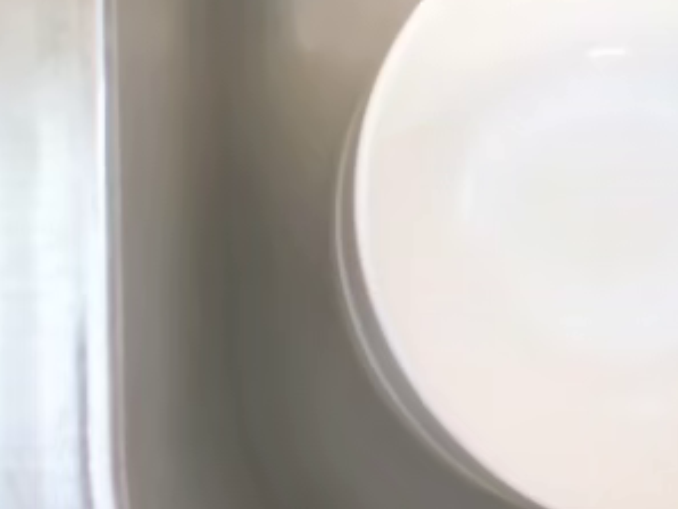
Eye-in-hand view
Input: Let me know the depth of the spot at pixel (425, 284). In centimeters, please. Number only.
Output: 34.3
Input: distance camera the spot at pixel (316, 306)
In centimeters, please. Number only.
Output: 43.8
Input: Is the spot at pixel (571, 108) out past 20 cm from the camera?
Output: yes
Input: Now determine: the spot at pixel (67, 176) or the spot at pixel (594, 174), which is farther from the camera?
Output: spot at pixel (594, 174)
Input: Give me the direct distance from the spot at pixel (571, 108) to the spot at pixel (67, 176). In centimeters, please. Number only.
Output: 16.4
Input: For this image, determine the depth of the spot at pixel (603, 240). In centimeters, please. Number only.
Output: 35.8
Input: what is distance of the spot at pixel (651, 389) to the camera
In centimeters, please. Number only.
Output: 35.2
